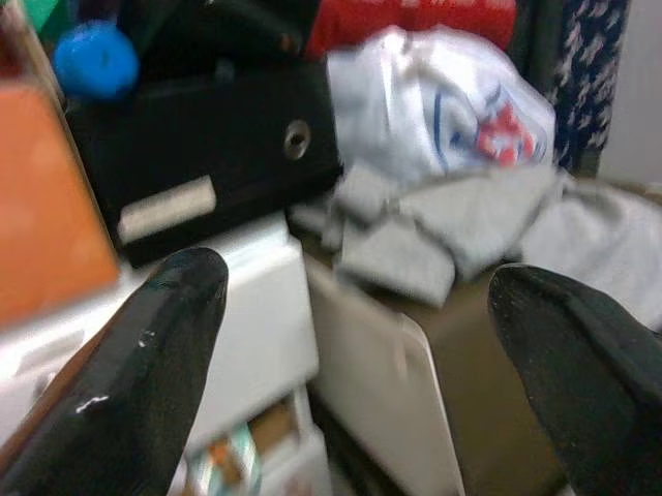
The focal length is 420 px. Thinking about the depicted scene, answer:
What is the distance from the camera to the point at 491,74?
0.48 meters

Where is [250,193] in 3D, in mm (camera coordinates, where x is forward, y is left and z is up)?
(365, 73, 49)

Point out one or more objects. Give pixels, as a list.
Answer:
- black box (197,155)

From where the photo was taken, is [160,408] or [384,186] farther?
[384,186]

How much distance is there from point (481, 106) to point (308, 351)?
12.89 inches

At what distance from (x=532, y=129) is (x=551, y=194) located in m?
0.12

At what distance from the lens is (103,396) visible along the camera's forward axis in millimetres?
54

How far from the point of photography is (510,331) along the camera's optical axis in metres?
0.09

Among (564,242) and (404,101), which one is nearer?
(564,242)

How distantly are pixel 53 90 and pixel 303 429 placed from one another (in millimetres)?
474

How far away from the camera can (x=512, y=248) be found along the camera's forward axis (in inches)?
14.42

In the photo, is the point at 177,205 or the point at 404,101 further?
the point at 404,101

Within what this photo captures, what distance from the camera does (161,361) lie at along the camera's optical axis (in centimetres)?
6.3

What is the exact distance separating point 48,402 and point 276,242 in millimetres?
347

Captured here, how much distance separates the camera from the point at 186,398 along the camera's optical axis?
0.08 meters

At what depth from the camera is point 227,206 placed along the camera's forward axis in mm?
357

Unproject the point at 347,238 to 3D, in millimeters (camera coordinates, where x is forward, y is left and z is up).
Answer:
(383, -11, 11)

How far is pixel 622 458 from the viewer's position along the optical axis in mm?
62
